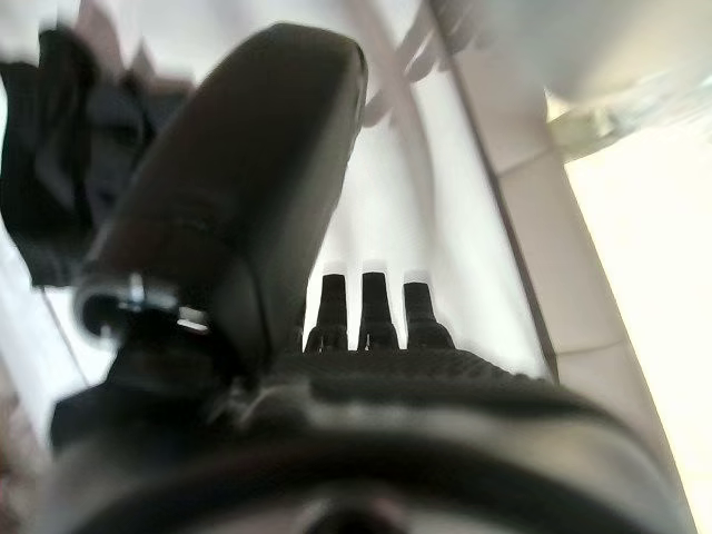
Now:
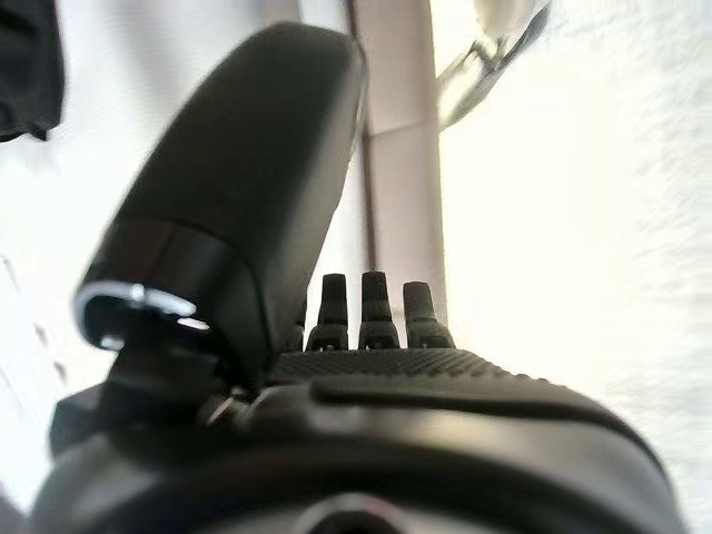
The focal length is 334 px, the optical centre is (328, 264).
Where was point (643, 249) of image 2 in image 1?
out of view
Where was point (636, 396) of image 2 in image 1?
out of view
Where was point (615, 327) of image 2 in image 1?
out of view
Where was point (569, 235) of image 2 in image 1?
out of view
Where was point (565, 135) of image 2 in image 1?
[706, 121]
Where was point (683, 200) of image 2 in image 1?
out of view
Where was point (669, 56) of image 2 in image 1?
out of view
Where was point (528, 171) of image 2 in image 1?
[674, 168]
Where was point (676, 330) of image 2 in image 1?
out of view
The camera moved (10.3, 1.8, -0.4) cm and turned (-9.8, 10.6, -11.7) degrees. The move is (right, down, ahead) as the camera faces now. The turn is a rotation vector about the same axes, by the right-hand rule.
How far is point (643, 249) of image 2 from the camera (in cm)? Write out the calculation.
Match in image 1: out of view, so can't triangulate
Estimated depth ≈ 47.7 cm
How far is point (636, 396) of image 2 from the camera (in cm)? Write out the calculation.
Match in image 1: out of view, so can't triangulate
Estimated depth ≈ 53.9 cm
